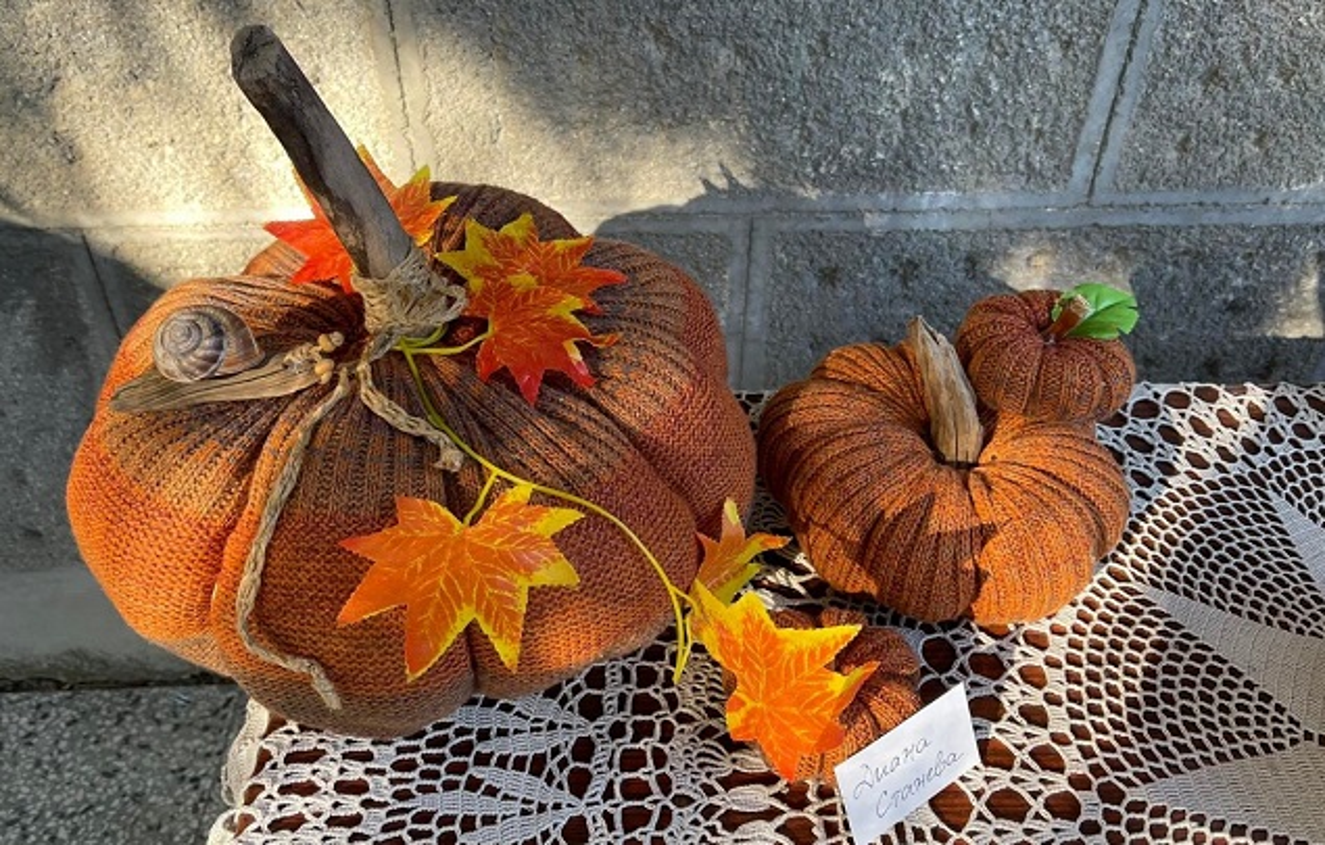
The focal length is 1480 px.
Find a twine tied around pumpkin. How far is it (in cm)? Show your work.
Location: (387, 328)
Opposite edges: (257, 654), (424, 257)
Size in pixels = √((424 - 257)² + (654 - 257)²) = 431 px
Physical size ≈ 16.5 cm
Depth = focal length · physical size / size in pixels = 1480 · 16.5 / 431 = 56.7 cm
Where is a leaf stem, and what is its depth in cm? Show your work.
Location: (556, 495)
Opposite edges: (397, 345), (689, 633)
Size in pixels = √((689 - 397)² + (633 - 345)²) = 410 px
Physical size ≈ 16.5 cm
Depth = focal length · physical size / size in pixels = 1480 · 16.5 / 410 = 59.6 cm
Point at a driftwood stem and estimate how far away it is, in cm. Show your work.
Location: (320, 151)
Opposite edges: (241, 30), (395, 268)
Size in pixels = √((395 - 241)² + (268 - 30)²) = 283 px
Physical size ≈ 10.0 cm
Depth = focal length · physical size / size in pixels = 1480 · 10.0 / 283 = 52.3 cm
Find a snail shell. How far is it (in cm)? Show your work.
Location: (203, 345)
Opposite edges: (153, 347), (255, 343)
Size in pixels = √((255 - 153)² + (347 - 343)²) = 102 px
Physical size ≈ 3.7 cm
Depth = focal length · physical size / size in pixels = 1480 · 3.7 / 102 = 53.7 cm
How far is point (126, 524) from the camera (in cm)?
56.2
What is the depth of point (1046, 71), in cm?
75.9
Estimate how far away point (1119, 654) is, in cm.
67.1
